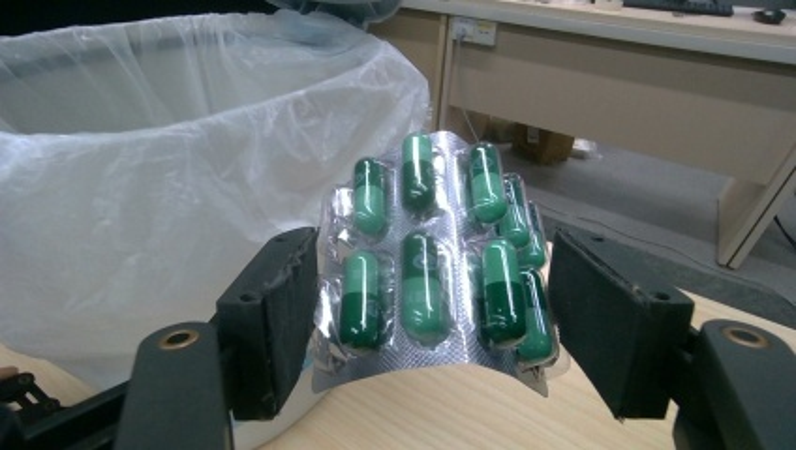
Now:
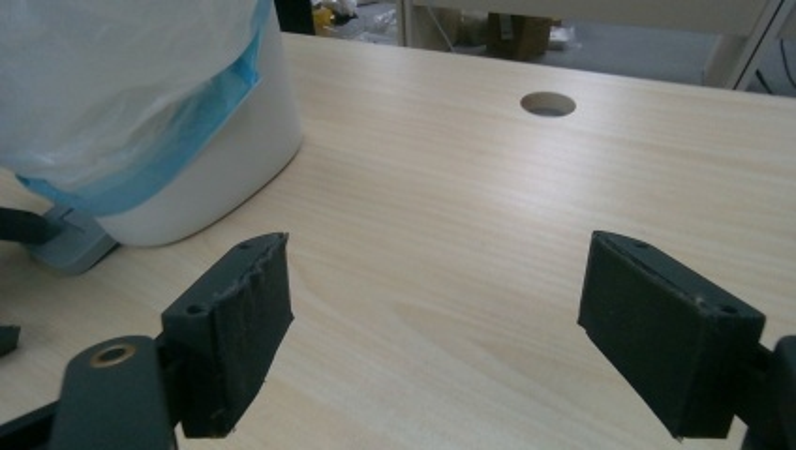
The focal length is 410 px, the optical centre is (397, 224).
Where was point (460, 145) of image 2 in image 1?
hidden
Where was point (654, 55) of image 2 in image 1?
[671, 176]
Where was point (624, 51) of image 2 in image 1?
[643, 168]
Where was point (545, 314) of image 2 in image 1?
out of view
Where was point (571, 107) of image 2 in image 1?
hidden
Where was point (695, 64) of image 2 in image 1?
[711, 191]
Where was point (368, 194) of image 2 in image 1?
[437, 413]
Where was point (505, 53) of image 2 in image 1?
[530, 155]
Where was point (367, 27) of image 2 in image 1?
hidden
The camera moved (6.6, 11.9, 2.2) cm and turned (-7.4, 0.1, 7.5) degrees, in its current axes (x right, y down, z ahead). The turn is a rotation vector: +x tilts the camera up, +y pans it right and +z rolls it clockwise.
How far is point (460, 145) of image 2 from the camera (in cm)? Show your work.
Match in image 1: hidden, so can't triangulate
Depth by eye ≈ 33.5 cm
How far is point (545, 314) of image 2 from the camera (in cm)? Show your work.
Match in image 1: out of view, so can't triangulate
Depth by eye ≈ 22.1 cm
